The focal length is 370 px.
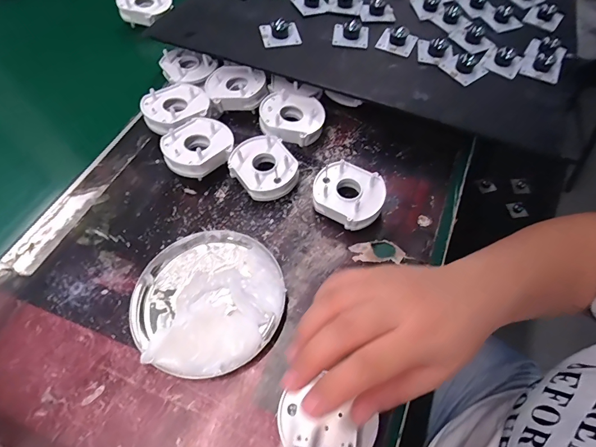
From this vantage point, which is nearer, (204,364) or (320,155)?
(204,364)

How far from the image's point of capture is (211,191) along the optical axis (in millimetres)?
398

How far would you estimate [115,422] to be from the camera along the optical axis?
0.290 meters

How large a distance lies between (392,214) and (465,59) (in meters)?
0.201

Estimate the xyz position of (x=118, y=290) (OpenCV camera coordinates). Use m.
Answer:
(-0.161, 0.060, 0.344)

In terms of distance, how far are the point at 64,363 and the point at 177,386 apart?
0.095m

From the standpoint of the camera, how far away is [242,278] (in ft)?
1.114

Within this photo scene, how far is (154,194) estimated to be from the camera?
1.305ft

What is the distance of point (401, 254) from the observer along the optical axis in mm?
350

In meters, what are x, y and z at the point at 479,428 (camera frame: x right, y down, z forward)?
(0.188, 0.212, 0.365)

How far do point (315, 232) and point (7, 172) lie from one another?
29.47 inches

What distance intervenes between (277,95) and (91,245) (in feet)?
0.805

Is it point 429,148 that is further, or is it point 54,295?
point 429,148

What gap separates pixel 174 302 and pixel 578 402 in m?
0.321

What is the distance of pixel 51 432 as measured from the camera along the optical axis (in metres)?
0.288

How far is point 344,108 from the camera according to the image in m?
0.444

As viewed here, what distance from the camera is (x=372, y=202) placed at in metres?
0.357

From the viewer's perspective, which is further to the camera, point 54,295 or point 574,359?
point 54,295

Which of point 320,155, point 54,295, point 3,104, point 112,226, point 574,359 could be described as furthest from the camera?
point 3,104

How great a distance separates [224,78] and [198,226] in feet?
0.617

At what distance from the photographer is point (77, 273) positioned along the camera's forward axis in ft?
1.165

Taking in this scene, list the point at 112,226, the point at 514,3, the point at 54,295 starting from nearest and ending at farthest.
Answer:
1. the point at 54,295
2. the point at 112,226
3. the point at 514,3

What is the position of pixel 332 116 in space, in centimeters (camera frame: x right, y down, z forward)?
(4.3, -13.3, 45.1)
